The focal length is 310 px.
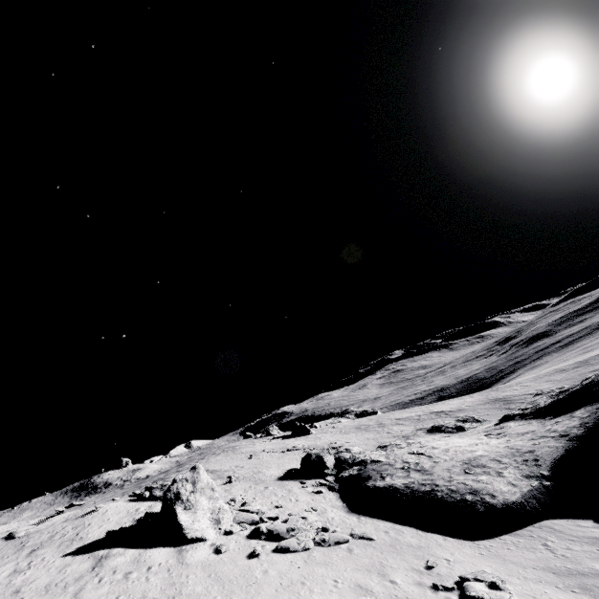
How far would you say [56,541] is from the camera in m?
14.8

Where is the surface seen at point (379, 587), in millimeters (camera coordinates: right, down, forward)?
(2698, 9800, 10209)

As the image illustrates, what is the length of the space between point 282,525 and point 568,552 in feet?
37.9

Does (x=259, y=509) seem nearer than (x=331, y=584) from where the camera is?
No

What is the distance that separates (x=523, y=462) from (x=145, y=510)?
72.8 ft

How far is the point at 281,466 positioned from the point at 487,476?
20554 mm

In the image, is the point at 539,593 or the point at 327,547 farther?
the point at 327,547

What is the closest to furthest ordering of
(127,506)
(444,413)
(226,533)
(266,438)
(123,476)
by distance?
(226,533), (127,506), (444,413), (266,438), (123,476)

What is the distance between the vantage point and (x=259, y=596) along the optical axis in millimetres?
10070

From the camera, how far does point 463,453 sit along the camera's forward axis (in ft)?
69.0

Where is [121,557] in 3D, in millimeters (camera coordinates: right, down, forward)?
(-7614, 11136, 12905)

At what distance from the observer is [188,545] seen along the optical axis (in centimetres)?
1375

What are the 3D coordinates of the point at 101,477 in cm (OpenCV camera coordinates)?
(-4753, 4367, 7299)

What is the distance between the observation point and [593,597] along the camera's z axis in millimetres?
8609

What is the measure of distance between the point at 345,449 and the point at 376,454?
2.97 meters

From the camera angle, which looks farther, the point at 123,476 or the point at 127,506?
the point at 123,476

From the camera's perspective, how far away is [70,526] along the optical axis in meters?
16.4

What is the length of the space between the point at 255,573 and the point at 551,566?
1046 centimetres

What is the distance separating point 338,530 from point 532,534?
27.6 ft

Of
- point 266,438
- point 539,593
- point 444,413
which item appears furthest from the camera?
point 266,438

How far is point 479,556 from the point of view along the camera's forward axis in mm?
11835

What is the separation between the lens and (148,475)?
69.3 meters

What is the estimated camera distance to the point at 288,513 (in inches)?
701
